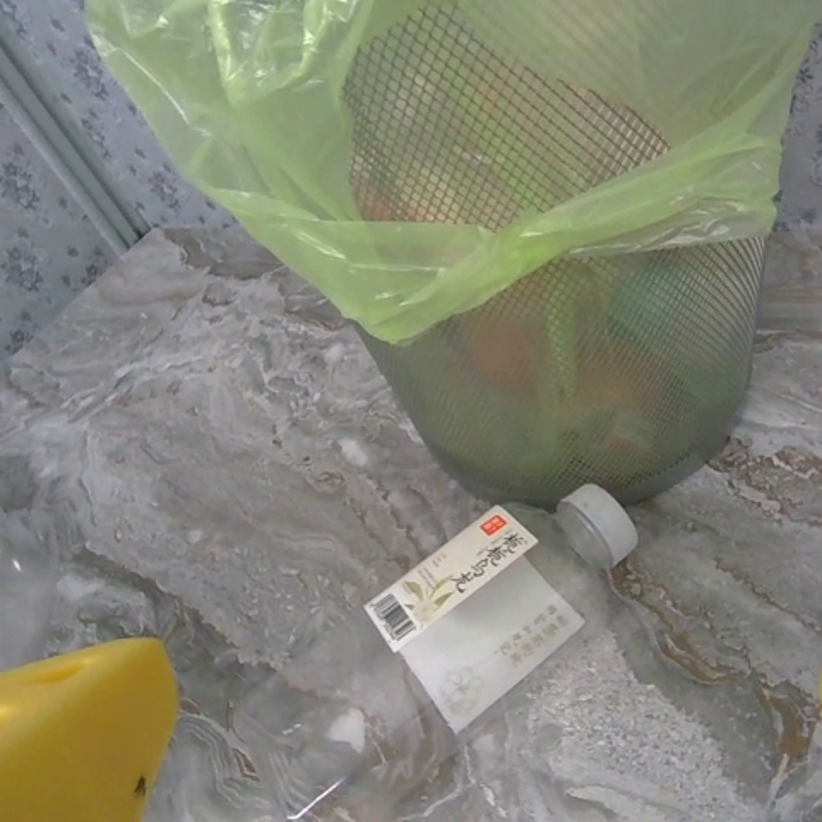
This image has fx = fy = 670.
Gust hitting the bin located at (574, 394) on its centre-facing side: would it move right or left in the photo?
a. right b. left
a
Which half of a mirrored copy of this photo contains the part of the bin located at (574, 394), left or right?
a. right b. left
b
